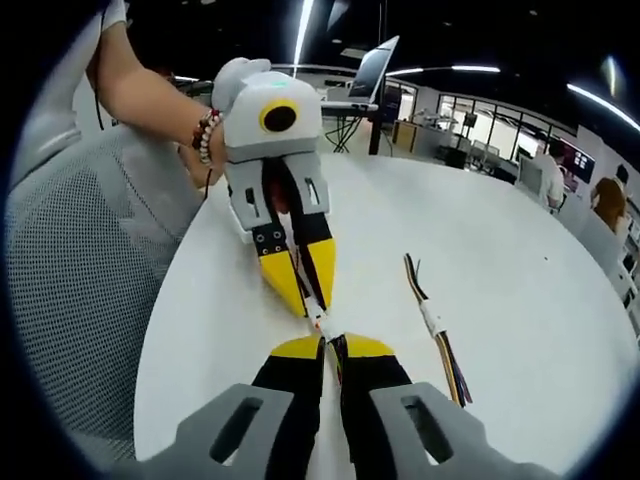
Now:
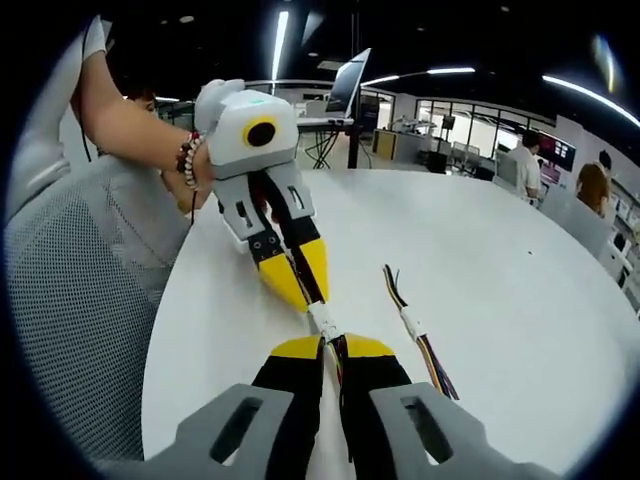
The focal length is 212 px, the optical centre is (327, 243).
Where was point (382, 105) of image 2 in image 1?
[404, 97]
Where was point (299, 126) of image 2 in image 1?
[323, 108]
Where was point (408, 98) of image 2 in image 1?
[431, 92]
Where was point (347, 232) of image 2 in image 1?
[367, 218]
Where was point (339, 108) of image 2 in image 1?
[364, 93]
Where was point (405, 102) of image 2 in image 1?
[427, 96]
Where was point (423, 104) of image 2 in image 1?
[445, 99]
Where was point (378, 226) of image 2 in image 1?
[399, 215]
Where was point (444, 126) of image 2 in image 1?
[465, 123]
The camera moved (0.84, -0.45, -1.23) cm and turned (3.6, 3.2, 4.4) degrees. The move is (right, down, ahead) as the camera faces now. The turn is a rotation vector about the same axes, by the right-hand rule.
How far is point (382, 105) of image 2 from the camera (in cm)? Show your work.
Same point in image 1: (404, 97)
Lens distortion: too large to triangulate
Depth by eye ≈ 534.4 cm
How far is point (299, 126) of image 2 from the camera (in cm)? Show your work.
Same point in image 1: (323, 108)
Lens distortion: too large to triangulate
Depth by eye ≈ 52.5 cm
